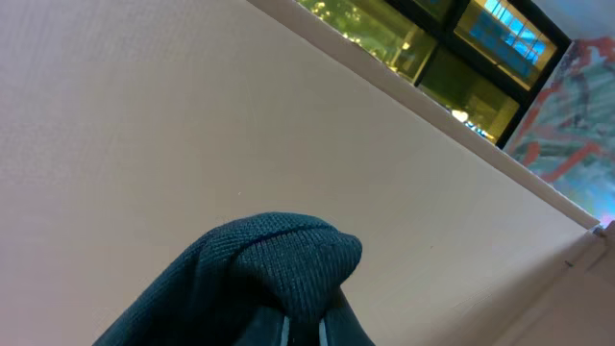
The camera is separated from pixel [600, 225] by 29.5 in.
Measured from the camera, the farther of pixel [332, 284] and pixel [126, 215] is pixel [126, 215].
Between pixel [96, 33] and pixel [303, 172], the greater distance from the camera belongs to pixel [303, 172].
